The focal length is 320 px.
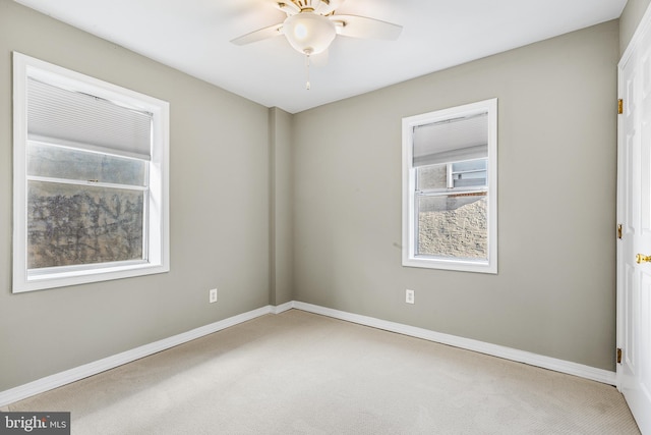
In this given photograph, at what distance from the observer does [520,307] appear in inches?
101

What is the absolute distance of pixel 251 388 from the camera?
86.3 inches

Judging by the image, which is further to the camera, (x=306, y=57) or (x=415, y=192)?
(x=415, y=192)

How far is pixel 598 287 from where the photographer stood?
2281mm

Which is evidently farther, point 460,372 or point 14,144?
point 460,372

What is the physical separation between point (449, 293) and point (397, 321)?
62cm

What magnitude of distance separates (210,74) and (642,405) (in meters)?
3.90

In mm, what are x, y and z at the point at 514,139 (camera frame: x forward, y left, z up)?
(2588, -1525, 633)

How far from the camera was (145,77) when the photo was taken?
2713 mm

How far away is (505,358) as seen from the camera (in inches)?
103

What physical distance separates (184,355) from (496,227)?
9.33 ft

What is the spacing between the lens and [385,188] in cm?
334

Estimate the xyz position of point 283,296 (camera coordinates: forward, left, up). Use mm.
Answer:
(3975, 524, -985)

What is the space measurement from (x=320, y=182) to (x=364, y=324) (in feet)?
5.54

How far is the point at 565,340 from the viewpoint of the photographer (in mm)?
2400

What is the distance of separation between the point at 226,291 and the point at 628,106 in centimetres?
359

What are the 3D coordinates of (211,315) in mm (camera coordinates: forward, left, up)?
(3250, 1162, -991)

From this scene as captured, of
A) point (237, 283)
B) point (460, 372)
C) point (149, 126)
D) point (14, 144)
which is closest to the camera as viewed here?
point (14, 144)

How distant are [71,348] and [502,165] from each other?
11.7 feet

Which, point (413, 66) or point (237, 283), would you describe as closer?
point (413, 66)

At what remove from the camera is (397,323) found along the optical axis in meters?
3.25

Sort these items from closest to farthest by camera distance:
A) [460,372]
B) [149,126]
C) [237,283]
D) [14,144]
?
[14,144] → [460,372] → [149,126] → [237,283]

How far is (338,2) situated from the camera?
1956 mm
